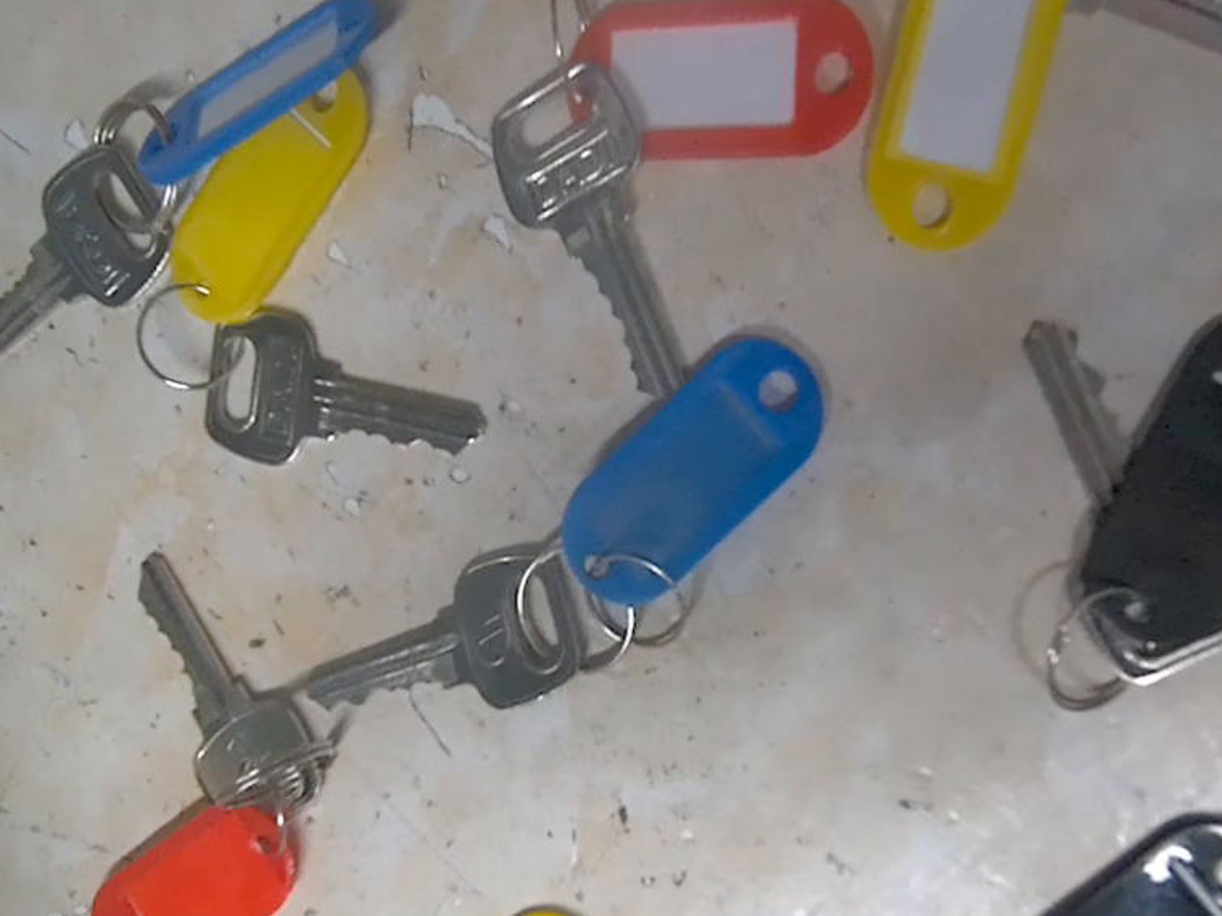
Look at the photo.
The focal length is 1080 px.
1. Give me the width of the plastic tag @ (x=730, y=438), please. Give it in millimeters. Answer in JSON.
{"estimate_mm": 22}
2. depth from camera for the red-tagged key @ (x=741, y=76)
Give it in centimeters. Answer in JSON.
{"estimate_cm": 17.0}
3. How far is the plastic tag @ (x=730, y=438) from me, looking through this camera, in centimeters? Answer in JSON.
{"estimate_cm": 17.4}
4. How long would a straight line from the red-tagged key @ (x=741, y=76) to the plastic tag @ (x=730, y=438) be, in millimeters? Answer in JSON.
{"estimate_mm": 53}
